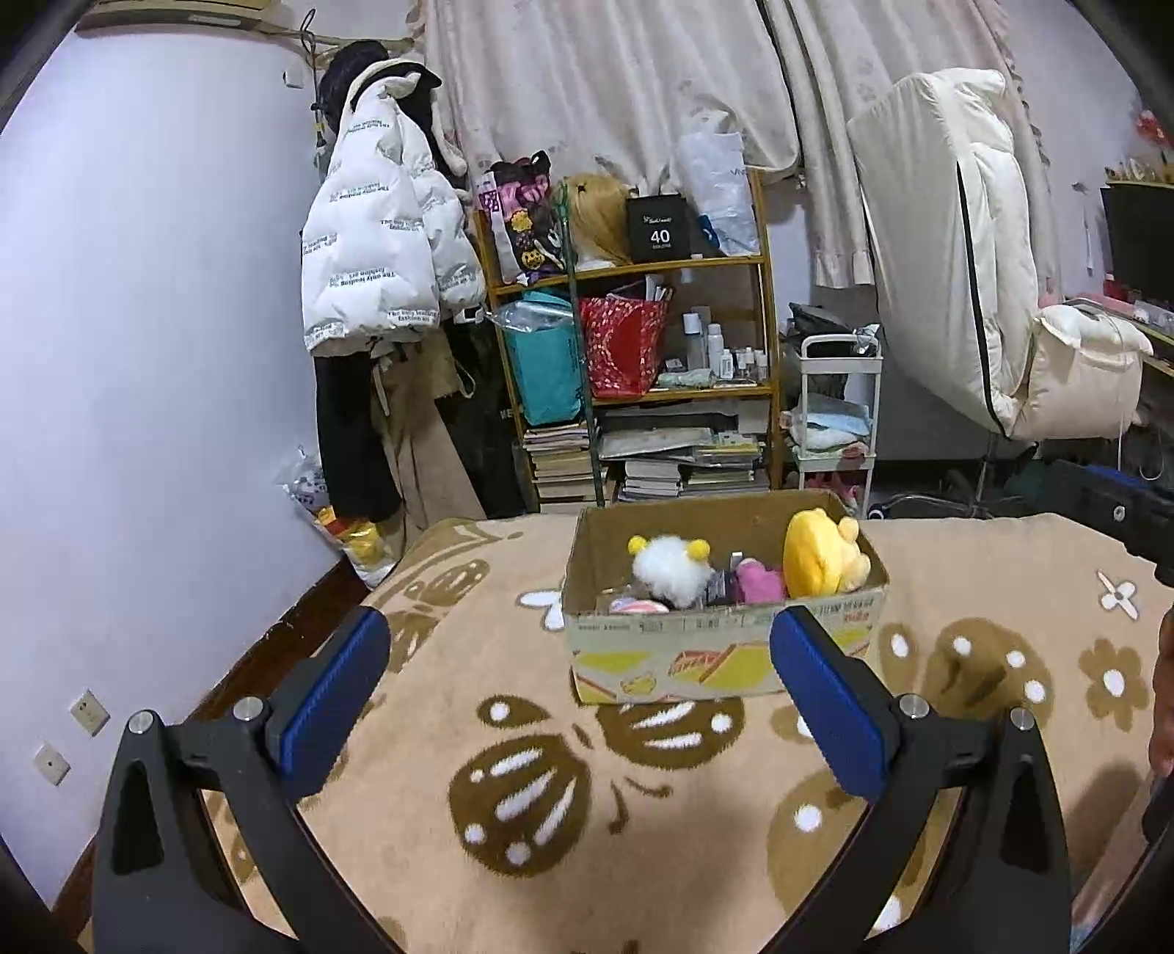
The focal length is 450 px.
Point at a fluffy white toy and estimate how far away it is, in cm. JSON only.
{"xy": [674, 568], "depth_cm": 31.9}
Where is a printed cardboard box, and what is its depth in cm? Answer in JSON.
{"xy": [695, 654], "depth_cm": 30.1}
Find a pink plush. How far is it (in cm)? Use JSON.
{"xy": [760, 584], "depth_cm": 36.0}
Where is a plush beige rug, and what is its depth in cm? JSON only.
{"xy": [491, 813], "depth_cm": 25.9}
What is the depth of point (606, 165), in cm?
104.2
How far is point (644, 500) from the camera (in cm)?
123.9
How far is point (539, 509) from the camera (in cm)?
130.5
